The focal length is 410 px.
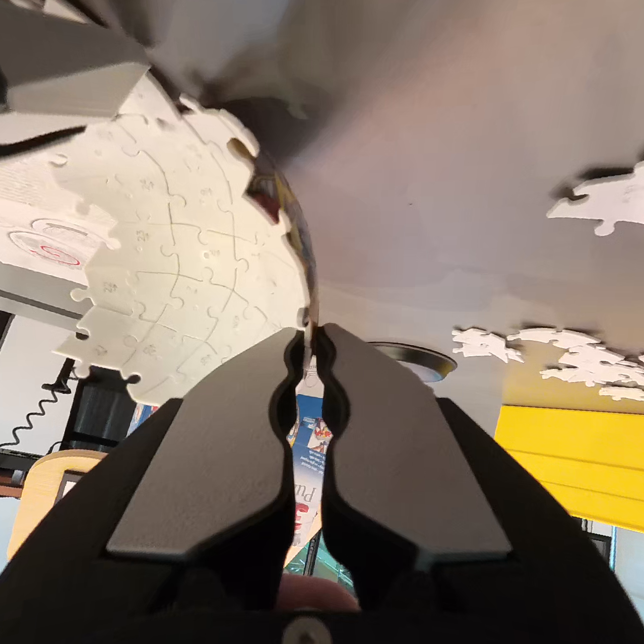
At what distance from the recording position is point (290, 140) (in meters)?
0.14

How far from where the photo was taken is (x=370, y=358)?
0.353ft

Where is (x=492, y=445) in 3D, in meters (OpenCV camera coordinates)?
(0.034, 0.026, 0.081)

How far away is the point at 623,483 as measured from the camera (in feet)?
1.15

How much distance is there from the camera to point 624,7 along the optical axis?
89 mm

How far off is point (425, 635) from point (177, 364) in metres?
0.16

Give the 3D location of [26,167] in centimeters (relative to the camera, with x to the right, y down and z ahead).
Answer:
(-13.5, -6.8, 18.9)

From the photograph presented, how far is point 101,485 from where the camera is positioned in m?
0.07

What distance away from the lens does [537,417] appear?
16.94 inches

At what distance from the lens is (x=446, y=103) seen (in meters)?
0.12

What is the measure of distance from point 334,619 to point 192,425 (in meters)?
0.05

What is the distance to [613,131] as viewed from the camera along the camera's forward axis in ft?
0.38

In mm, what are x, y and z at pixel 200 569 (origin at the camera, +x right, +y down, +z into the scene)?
(-18, 37, 56)

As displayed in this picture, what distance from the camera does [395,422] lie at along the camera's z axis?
8.6cm

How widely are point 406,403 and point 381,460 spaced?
0.75 inches
